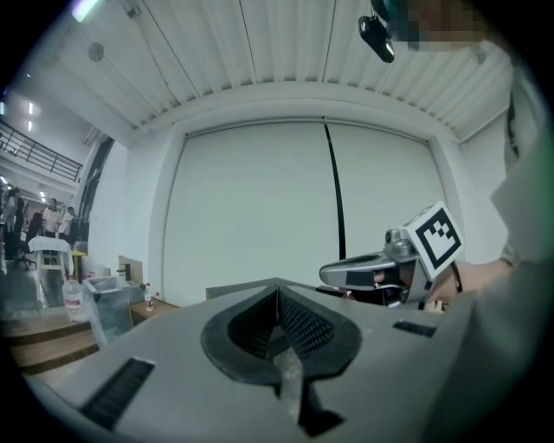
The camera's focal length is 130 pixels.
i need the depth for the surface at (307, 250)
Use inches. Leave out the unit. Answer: 41.9
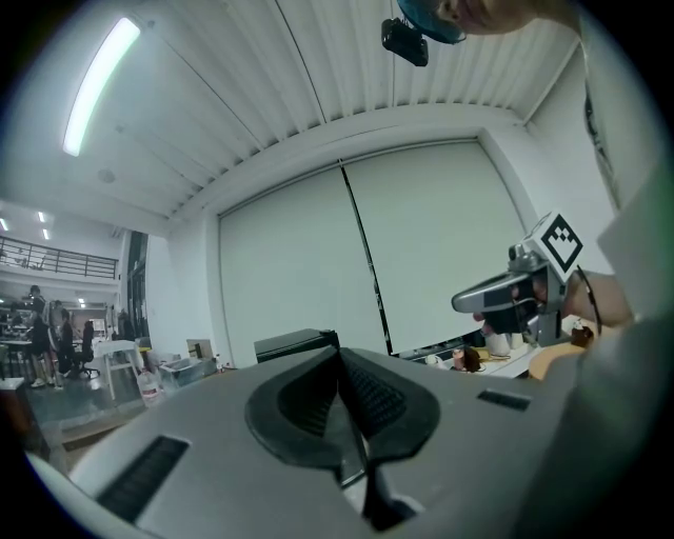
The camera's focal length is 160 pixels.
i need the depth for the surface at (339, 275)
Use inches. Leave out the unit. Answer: 56.9
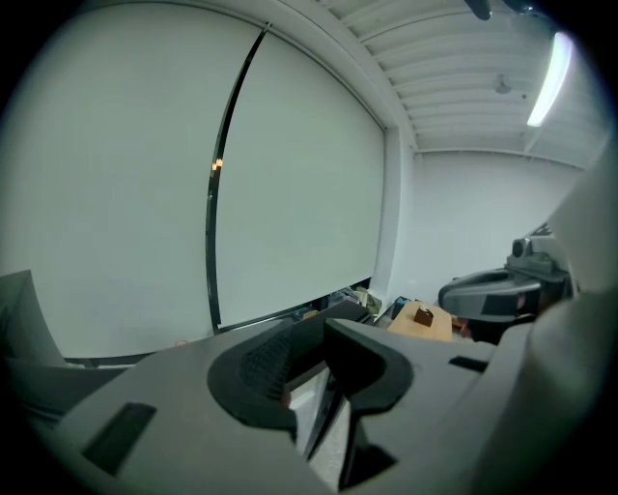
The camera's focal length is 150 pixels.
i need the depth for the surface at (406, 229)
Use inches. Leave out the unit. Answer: 74.8
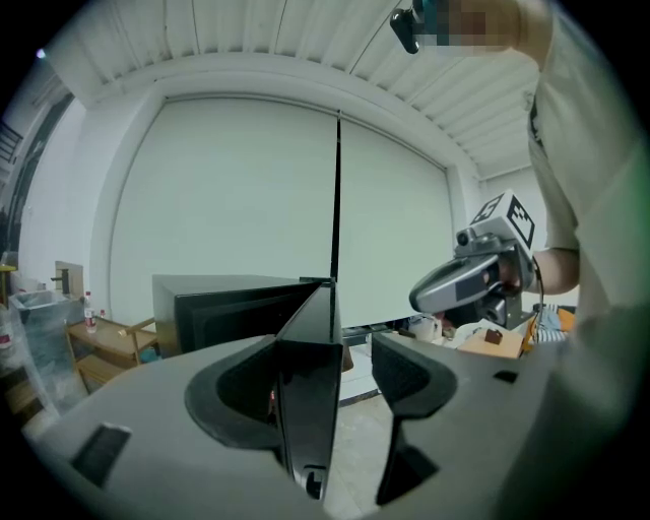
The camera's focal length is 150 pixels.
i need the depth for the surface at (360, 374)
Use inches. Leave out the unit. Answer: 35.8
